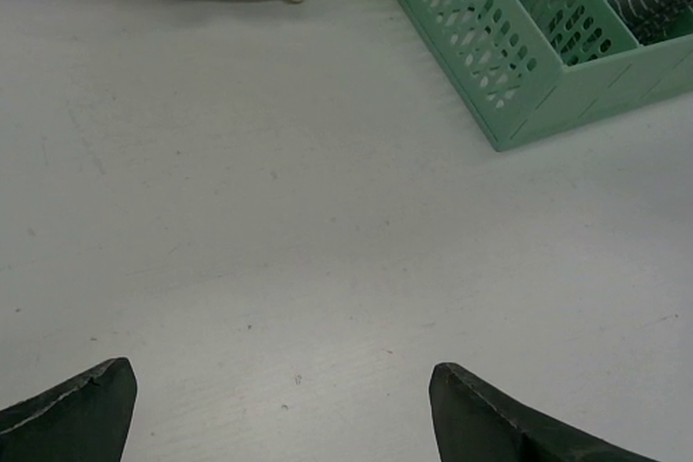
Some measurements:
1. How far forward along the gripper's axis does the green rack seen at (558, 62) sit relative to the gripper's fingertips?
11.4 in
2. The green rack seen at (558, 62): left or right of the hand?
Right
